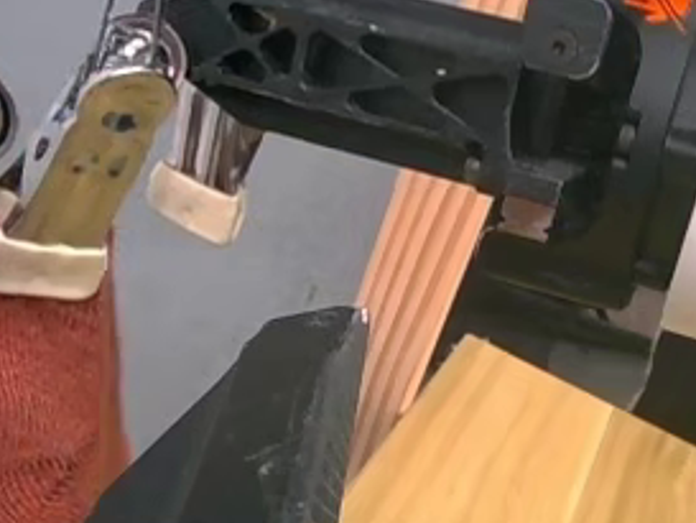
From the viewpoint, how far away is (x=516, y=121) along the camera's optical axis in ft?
0.480

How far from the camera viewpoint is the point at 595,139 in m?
0.147

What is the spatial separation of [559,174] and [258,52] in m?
0.049

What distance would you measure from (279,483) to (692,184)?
0.094 m

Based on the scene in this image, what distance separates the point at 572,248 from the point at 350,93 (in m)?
0.041

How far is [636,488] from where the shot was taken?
482 mm

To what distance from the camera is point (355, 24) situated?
148 mm

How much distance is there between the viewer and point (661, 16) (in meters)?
0.142

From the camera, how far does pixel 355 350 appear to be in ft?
0.317

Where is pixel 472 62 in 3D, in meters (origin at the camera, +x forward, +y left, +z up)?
(0.145, -0.018, 0.029)

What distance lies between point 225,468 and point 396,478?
1.335 feet

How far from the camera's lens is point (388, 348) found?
59.9cm

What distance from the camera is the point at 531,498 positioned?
0.469 m

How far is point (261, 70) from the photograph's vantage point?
0.158m

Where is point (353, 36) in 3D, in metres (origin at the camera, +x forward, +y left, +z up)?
(0.149, -0.001, 0.032)

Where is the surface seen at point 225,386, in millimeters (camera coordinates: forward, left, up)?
(83, 10, -10)

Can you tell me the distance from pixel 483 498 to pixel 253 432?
407mm
